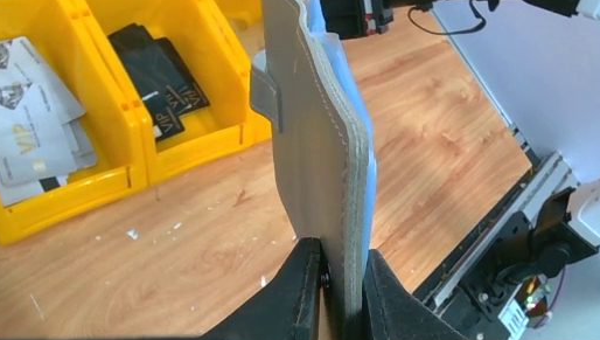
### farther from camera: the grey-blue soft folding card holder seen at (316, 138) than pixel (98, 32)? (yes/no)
No

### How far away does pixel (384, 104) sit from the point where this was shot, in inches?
27.7

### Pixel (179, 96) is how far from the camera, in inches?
20.6

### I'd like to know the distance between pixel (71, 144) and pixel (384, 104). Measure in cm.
40.8

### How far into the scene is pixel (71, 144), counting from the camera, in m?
0.452

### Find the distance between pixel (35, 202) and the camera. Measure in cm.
39.5

